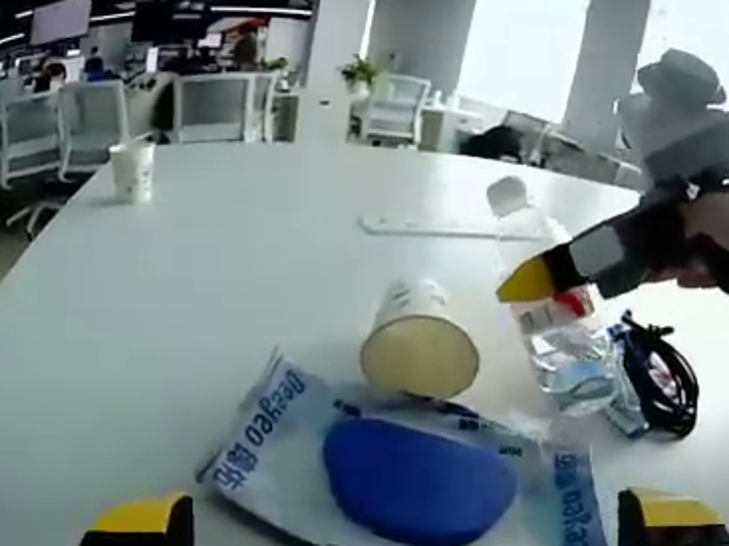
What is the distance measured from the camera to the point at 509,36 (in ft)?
11.39

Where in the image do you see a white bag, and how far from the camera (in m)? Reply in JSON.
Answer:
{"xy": [402, 477], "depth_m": 0.201}

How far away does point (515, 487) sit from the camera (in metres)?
0.20

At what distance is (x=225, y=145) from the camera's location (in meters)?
0.91

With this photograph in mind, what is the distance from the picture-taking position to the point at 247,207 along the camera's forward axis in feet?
1.85

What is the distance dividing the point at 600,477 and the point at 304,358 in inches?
8.81

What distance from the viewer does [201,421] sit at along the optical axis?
23.1 centimetres

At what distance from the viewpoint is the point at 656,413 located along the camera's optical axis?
0.26 m

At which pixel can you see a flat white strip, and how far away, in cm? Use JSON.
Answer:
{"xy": [432, 227], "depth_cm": 57.9}

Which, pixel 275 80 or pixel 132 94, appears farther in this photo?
pixel 275 80

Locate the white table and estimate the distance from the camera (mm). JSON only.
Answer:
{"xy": [114, 348], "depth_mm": 276}

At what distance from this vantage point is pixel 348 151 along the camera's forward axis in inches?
37.84

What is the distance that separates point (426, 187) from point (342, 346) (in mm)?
516

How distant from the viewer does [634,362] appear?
29.7 cm

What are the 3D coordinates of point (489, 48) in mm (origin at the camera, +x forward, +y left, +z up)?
(3734, -1212, 2320)

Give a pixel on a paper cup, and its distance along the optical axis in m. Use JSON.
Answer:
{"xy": [416, 348], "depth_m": 0.252}

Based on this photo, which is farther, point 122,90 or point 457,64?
point 457,64

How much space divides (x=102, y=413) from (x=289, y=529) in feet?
0.48

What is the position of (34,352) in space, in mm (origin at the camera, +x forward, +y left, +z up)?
(253, 262, -52)

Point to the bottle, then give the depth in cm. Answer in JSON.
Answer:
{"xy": [561, 318], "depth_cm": 22.8}

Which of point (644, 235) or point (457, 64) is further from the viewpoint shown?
point (457, 64)

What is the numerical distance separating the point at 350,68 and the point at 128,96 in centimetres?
213.5
